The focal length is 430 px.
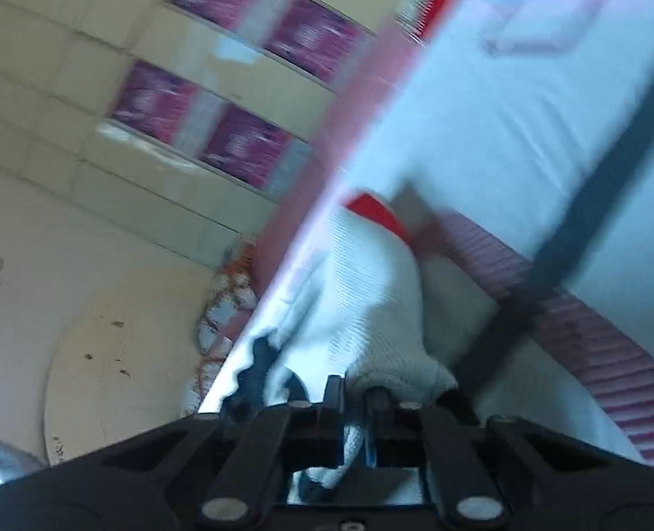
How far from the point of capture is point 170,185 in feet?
8.203

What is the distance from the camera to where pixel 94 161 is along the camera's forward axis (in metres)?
2.349

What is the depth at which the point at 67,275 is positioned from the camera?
6.346 feet

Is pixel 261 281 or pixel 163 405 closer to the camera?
pixel 163 405

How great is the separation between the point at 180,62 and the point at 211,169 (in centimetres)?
67.4

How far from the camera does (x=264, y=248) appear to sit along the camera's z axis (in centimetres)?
199.3

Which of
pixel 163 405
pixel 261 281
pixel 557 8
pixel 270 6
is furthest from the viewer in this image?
pixel 270 6

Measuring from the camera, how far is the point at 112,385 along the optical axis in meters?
1.500

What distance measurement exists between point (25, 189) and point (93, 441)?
6.124 ft

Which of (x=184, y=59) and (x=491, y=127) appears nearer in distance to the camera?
(x=491, y=127)

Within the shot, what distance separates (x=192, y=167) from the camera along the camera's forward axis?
2478mm

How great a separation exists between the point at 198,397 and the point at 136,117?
5.830 feet

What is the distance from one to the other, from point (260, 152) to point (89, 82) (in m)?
1.155

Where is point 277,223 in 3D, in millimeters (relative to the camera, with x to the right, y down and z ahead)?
(-227, -190, 1964)

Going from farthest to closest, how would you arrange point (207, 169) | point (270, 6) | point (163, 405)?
1. point (207, 169)
2. point (270, 6)
3. point (163, 405)

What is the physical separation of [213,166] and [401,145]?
2368 mm

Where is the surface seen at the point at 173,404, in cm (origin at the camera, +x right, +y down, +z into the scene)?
(-61.8, 54.2, 160.2)

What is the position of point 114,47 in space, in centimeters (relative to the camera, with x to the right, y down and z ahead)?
(-123.6, -126.1, 207.1)

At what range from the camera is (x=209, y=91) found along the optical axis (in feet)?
7.544

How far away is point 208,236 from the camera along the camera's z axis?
2.672 metres

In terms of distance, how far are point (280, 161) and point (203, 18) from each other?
985 mm

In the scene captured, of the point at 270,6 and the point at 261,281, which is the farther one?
the point at 270,6

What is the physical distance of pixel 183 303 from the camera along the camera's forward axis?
7.342 feet
